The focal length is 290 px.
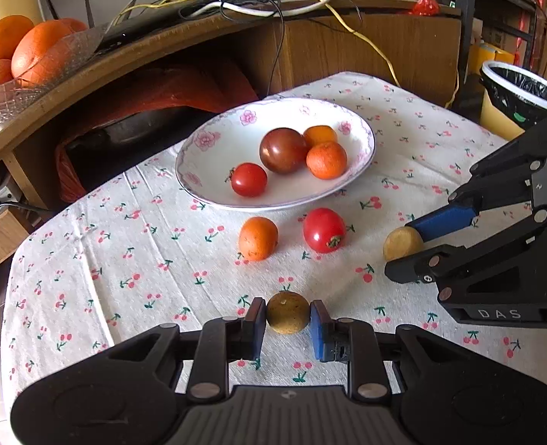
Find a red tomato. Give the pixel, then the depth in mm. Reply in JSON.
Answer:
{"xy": [249, 179], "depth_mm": 223}

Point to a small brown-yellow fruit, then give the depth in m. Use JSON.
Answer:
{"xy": [288, 313], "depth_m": 0.140}

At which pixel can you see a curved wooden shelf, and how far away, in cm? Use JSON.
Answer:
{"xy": [152, 46], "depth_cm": 25.5}

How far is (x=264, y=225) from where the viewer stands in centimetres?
18.9

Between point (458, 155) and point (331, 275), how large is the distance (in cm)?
19.7

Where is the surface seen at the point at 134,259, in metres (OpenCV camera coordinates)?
(-0.114, 0.029, 0.213)

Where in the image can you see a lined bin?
(523,96)

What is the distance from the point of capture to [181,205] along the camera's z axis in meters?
0.250

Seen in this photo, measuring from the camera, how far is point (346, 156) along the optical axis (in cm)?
22.9

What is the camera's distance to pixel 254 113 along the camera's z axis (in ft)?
1.010

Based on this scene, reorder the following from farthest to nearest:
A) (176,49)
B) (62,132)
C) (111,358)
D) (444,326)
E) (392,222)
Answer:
(62,132) > (176,49) > (392,222) > (444,326) > (111,358)

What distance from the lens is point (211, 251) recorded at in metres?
0.211

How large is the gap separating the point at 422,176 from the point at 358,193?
2.70 inches

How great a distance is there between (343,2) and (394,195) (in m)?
0.329

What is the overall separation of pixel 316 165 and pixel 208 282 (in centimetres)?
12.1

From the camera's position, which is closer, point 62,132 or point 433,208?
point 433,208

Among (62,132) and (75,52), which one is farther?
(62,132)

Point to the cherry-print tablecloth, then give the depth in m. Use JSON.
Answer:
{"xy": [133, 242], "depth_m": 0.227}

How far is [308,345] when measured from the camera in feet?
0.499

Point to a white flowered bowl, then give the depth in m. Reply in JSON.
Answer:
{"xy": [210, 146], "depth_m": 0.285}

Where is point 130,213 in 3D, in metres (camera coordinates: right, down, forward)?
(-0.138, -0.010, 0.250)

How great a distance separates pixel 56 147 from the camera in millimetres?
314

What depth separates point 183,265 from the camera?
0.669ft
